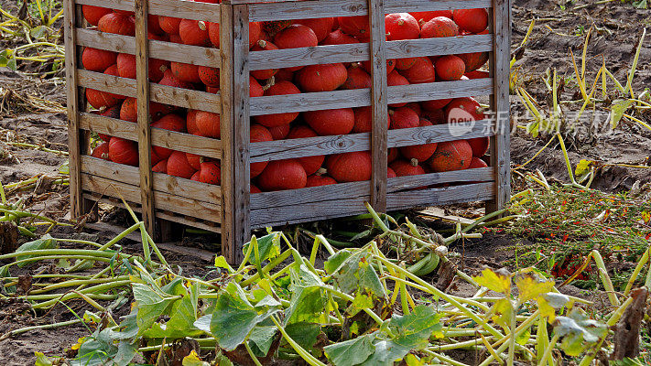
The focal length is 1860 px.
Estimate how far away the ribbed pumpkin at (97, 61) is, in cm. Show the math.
Endpoints: (81, 56), (116, 62)
Actual size: about 12.7 cm
Size in the image = sqrt((116 - 81)^2 + (62 - 56)^2) = 36 px
Distance from the camera = focal length * actual size / size in the image = 1860 * 12.7 / 36 = 656.2 cm
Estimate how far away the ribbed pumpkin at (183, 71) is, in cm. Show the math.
Endpoints: (170, 70), (198, 74)
Actual size: about 9.3 cm
Size in the image = sqrt((198 - 170)^2 + (74 - 70)^2) = 28 px
Distance from the camera = focal length * actual size / size in the image = 1860 * 9.3 / 28 = 617.8 cm
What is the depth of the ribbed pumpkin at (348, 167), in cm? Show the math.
Endpoints: (326, 169), (371, 165)
Actual size: about 15.3 cm
Size in the image = sqrt((371 - 326)^2 + (169 - 165)^2) = 45 px
Distance from the camera = focal length * actual size / size in the image = 1860 * 15.3 / 45 = 632.4 cm
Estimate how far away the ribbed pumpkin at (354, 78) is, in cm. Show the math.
Endpoints: (342, 86), (370, 86)
Actual size: about 9.6 cm
Size in the image = 370 - 342 = 28 px
Distance from the camera = focal length * actual size / size in the image = 1860 * 9.6 / 28 = 637.7 cm
